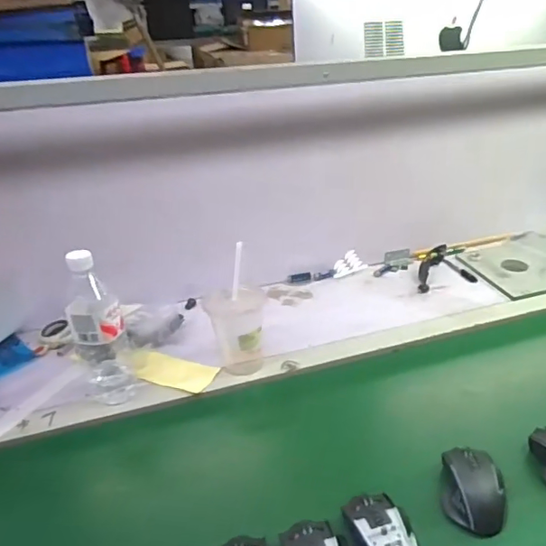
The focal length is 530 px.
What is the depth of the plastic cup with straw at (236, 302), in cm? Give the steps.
Edge pixels: (242, 241), (233, 375)
Real size ≈ 21.2 cm
Size in pixels = √((242 - 233)² + (375 - 241)²) = 134 px
Distance = focal length · real size / size in pixels = 530 · 21.2 / 134 = 83.9 cm
